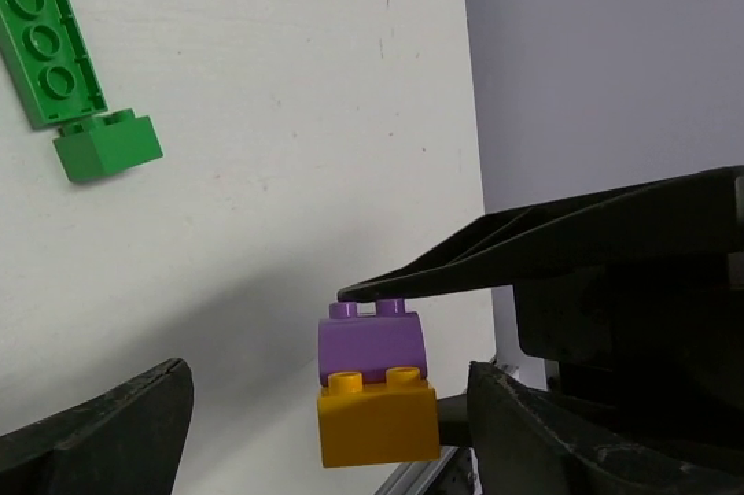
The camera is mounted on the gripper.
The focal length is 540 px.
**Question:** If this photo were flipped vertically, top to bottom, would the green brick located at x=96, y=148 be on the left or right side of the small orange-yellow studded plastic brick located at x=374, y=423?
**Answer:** left

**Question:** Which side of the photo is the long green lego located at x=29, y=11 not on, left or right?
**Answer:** right

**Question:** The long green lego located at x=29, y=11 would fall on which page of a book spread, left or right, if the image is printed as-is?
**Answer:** left

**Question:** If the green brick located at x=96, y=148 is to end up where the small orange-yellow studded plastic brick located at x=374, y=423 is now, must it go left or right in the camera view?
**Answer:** right

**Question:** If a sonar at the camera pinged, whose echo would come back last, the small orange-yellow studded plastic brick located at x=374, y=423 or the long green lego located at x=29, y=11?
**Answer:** the long green lego

